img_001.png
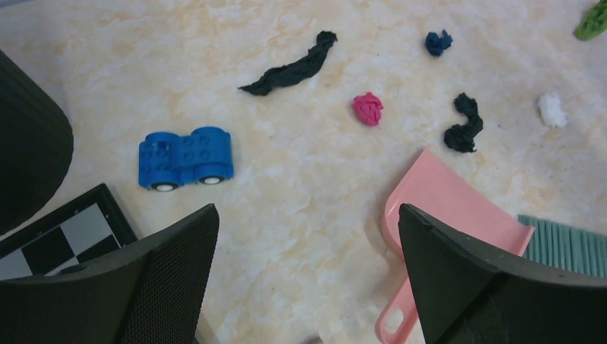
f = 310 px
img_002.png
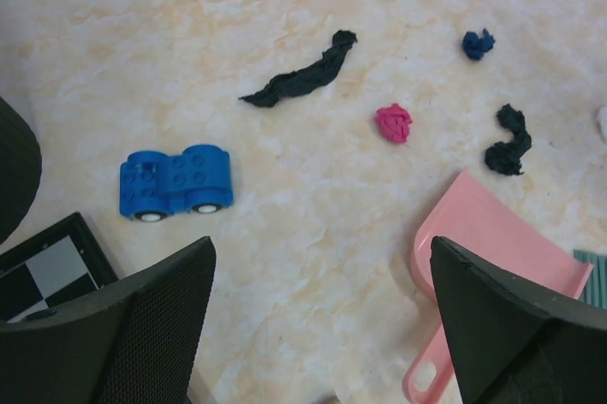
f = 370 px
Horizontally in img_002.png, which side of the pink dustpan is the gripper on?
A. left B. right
A
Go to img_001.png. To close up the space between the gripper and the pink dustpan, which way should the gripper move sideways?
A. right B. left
A
